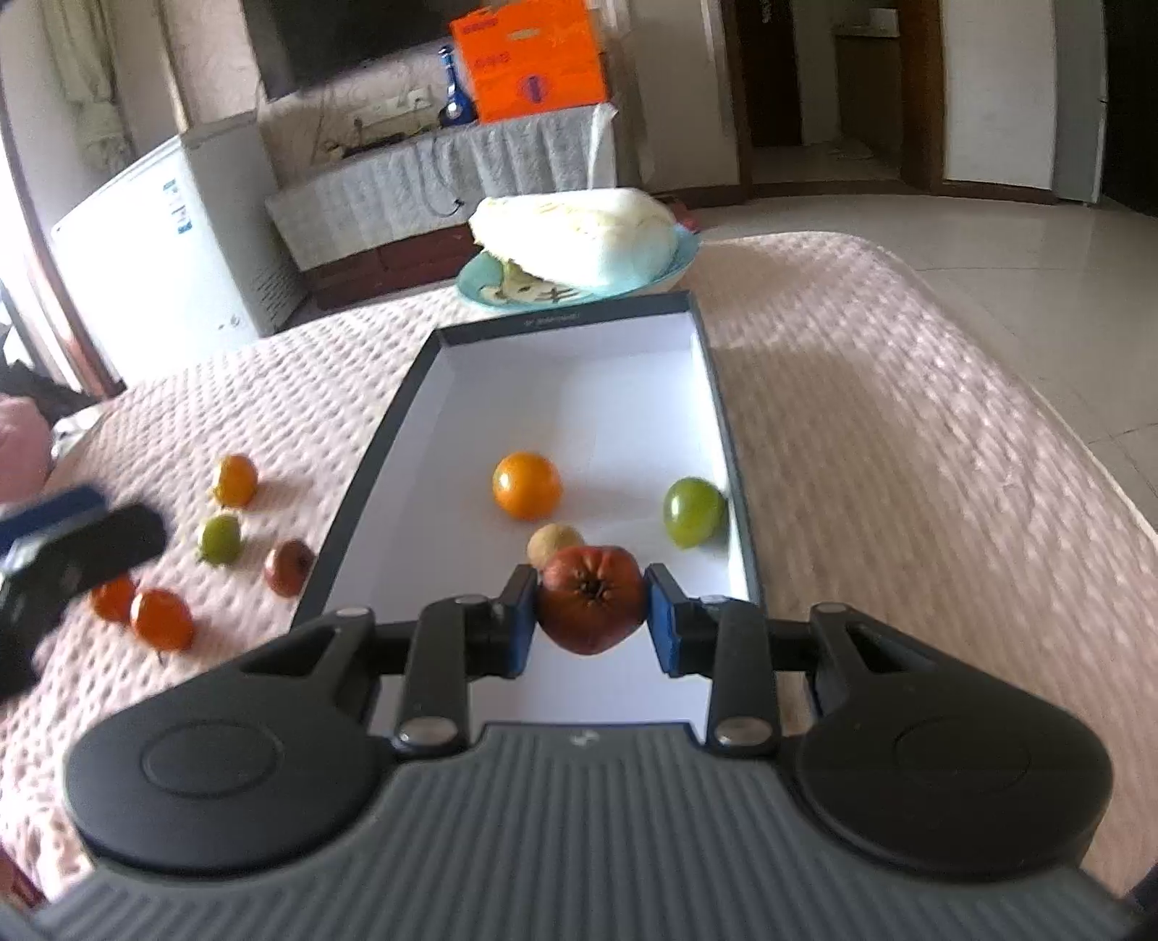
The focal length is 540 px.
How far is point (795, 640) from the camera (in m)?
0.083
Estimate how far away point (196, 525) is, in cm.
30.4
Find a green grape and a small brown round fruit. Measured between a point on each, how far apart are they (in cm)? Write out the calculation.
Green grape: pixel (693, 504), depth ≈ 21.7 cm
Small brown round fruit: pixel (291, 560), depth ≈ 23.2 cm
Offset across the image ≈ 19.3 cm
Depth offset = 23.2 - 21.7 = 1.5 cm
Straight-line distance = √(offset across the image² + depth offset²) = √(19.3² + 1.5²) = 19.4 cm
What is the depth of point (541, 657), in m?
0.200
